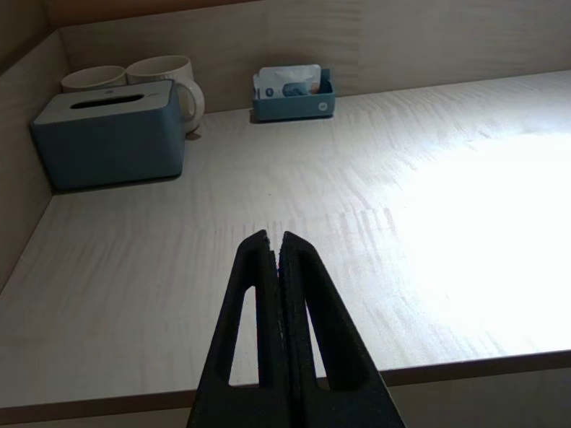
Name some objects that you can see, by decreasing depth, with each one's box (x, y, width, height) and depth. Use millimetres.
- white packet: [256, 64, 65, 35], 677 mm
- small teal tray: [253, 69, 83, 53], 671 mm
- white mug: [61, 66, 65, 26], 671 mm
- white mug: [126, 56, 79, 77], 628 mm
- blue tissue box: [30, 79, 155, 112], 544 mm

